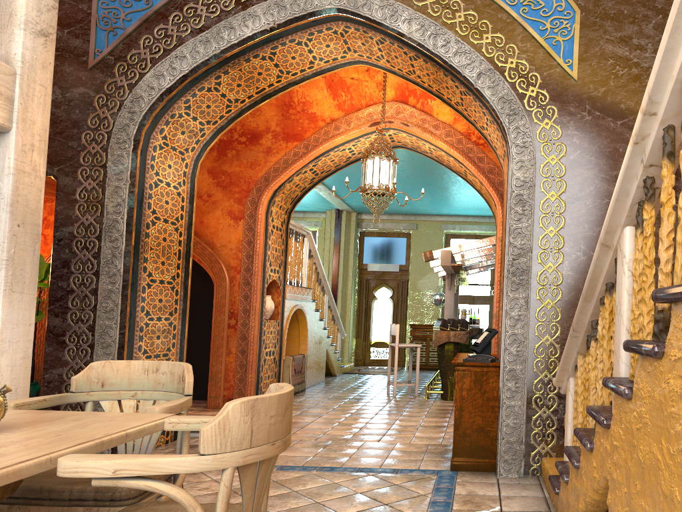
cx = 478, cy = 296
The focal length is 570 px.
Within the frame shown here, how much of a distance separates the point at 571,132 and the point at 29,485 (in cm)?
475

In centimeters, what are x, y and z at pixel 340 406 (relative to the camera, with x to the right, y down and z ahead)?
(-217, 176, 910)

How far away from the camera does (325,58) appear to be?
20.6 ft

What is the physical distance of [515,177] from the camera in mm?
5334

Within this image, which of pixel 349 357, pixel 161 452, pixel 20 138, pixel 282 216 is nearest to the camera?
pixel 20 138

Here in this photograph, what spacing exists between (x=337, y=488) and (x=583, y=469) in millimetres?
2406

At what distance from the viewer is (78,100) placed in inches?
216

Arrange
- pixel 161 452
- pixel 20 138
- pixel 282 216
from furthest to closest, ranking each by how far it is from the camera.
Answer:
1. pixel 282 216
2. pixel 161 452
3. pixel 20 138

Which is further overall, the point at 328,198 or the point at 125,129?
the point at 328,198

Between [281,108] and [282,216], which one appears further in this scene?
[282,216]

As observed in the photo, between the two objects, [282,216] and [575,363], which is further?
[282,216]

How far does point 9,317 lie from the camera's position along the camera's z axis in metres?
3.33

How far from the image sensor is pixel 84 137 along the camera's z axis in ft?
18.0

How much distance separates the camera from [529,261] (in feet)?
17.4

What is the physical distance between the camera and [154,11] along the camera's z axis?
18.0 feet

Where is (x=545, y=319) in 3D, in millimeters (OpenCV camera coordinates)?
(642, 217, 5375)

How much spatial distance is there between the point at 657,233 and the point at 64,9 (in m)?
6.18

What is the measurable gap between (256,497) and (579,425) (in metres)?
2.38

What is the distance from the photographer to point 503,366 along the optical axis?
5264mm

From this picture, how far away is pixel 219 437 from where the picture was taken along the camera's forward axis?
5.80 ft

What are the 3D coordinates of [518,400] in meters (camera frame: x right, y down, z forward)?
(0.39, 0.96, 5.24)

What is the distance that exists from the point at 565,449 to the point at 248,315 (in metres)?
6.34

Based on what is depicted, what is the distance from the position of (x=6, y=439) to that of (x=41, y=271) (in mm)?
7888
